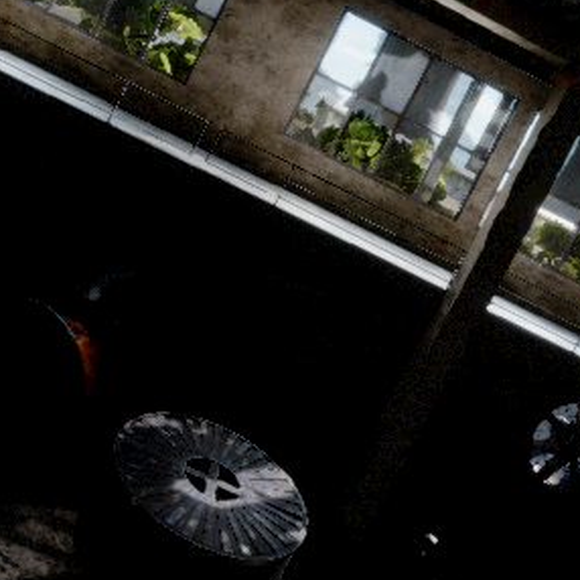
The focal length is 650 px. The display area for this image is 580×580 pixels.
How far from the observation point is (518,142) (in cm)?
1184

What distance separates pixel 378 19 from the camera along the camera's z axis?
11167mm

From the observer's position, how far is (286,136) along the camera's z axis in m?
11.8

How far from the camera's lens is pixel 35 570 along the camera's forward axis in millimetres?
7459

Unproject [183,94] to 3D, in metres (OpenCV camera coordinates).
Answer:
(-1.96, -3.65, 11.51)

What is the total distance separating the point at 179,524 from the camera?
6.15 meters

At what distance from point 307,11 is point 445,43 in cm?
263

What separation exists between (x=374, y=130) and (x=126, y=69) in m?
16.6

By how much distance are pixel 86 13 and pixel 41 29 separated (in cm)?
1790

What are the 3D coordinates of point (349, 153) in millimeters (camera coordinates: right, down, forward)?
(2461, -5809, 26104)

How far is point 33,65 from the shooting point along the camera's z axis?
11.3m

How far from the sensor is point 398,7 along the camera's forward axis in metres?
11.1

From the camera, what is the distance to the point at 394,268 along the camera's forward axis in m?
9.90

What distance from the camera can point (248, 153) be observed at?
38.8 feet

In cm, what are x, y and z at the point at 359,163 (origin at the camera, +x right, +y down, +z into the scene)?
(295, -553, 2682)

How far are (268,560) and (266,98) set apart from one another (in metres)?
7.89

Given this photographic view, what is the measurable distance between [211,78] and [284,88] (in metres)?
1.35
